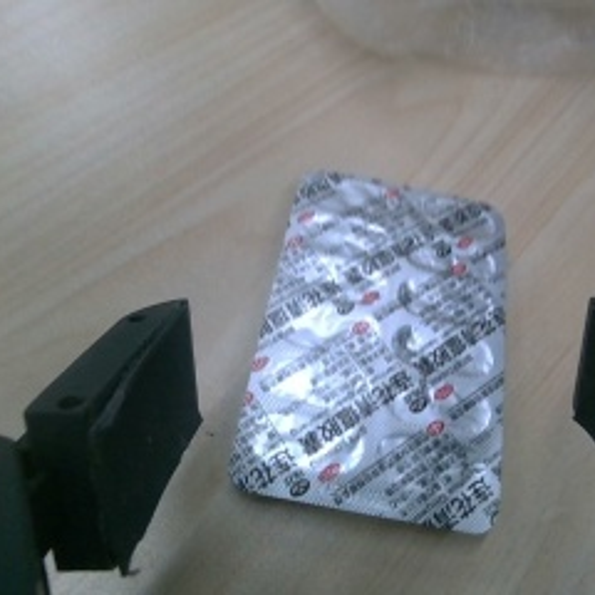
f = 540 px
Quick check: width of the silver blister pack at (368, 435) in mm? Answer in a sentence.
Width-wise, the silver blister pack at (368, 435) comes in at 57mm.

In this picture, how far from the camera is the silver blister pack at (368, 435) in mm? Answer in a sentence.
Along the camera's viewing axis, the silver blister pack at (368, 435) is 118mm out.

